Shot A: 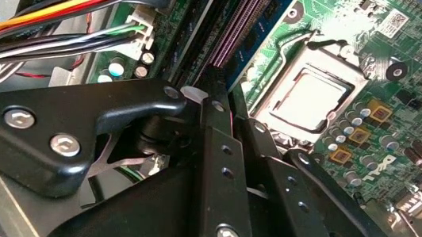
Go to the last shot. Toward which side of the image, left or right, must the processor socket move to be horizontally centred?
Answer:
left
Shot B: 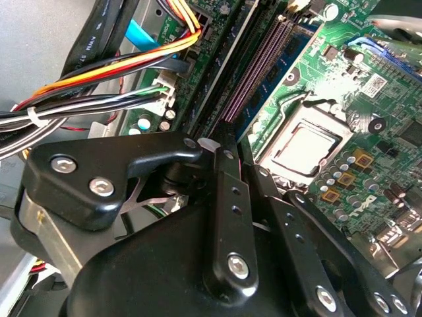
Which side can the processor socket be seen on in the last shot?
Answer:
right
